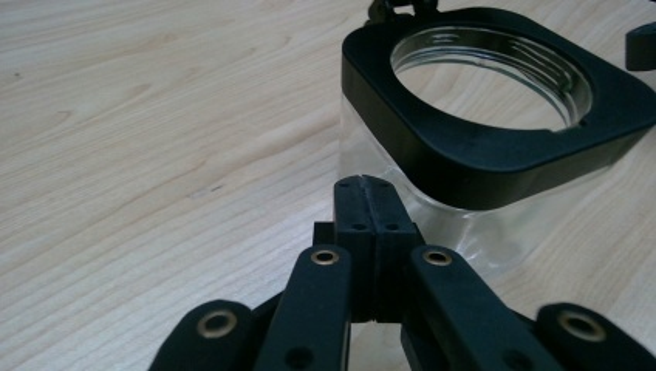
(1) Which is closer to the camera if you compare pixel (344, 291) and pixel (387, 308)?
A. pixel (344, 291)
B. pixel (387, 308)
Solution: A
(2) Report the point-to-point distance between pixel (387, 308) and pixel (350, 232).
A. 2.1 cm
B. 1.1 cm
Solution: A
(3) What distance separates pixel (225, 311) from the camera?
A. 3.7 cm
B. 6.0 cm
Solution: B
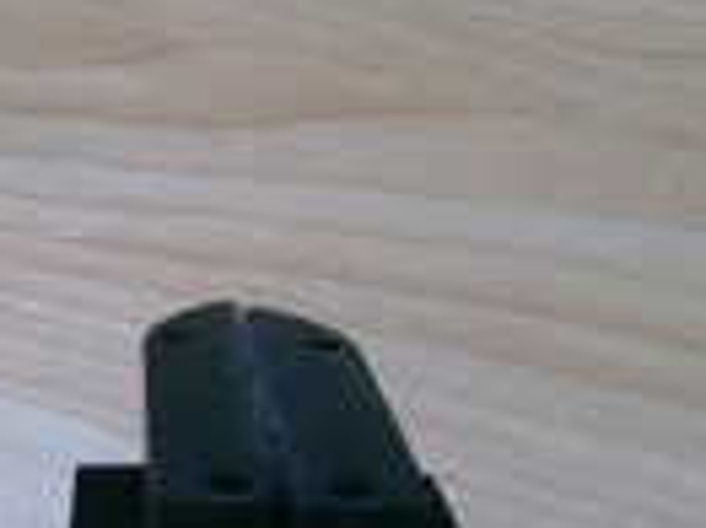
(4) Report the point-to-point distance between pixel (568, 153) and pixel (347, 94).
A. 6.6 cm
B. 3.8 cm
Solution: B
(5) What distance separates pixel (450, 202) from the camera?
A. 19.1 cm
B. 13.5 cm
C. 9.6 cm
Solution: A
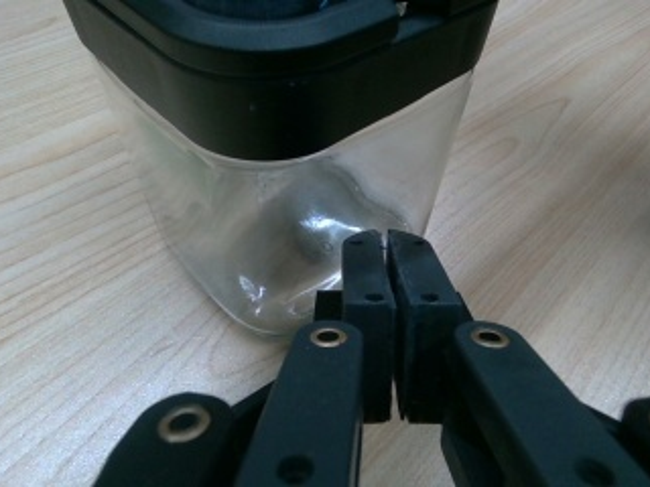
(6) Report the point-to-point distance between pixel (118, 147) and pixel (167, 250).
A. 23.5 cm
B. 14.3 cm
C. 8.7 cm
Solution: C
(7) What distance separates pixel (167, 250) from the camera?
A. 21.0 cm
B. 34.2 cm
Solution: A
